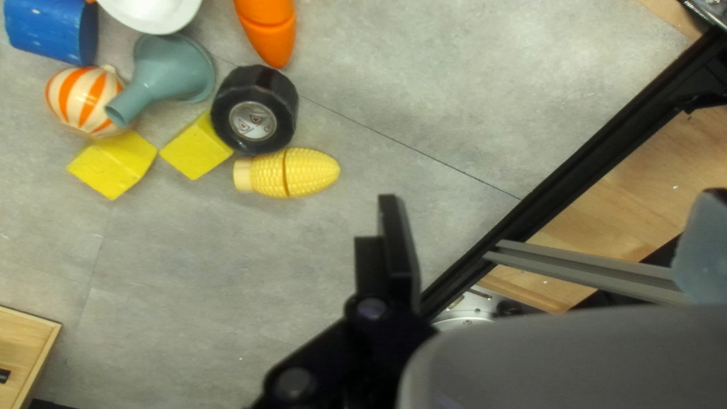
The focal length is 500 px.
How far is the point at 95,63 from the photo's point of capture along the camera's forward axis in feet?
1.105

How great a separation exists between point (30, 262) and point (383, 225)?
0.488 meters

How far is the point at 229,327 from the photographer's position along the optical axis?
0.560 m

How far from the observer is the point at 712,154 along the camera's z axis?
0.377 m

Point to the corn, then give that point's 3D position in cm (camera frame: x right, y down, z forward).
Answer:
(287, 172), at (-5.4, -2.3, 36.2)

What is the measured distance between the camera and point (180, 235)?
457 mm

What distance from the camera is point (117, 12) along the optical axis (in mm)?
275

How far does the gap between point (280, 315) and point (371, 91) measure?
0.952 feet

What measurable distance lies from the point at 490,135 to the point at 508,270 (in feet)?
0.489

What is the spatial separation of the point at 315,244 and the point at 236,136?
0.150 m

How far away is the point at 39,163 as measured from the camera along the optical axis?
1.314 ft

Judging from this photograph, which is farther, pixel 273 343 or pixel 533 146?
pixel 273 343

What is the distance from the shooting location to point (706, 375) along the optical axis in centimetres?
7.1

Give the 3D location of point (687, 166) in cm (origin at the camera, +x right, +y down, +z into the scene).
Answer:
(24.7, -2.9, 38.4)

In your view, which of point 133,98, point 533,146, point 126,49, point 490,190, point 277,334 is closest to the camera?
point 133,98

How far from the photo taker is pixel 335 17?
315 mm

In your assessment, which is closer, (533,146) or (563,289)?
(533,146)

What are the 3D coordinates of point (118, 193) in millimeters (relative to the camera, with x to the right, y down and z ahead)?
(-186, -8, 382)
